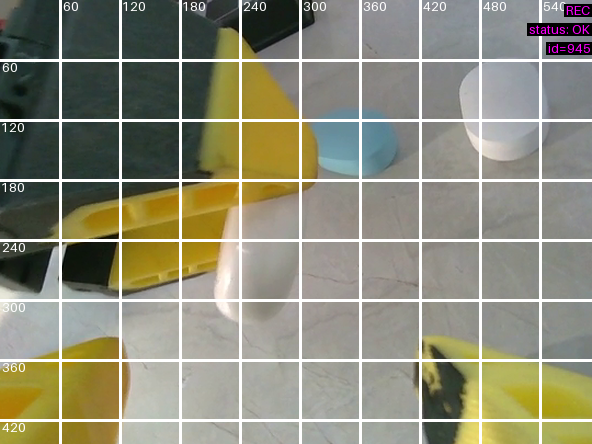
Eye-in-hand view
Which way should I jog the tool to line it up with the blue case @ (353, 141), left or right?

right

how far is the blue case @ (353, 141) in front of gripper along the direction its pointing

about 19.2 cm

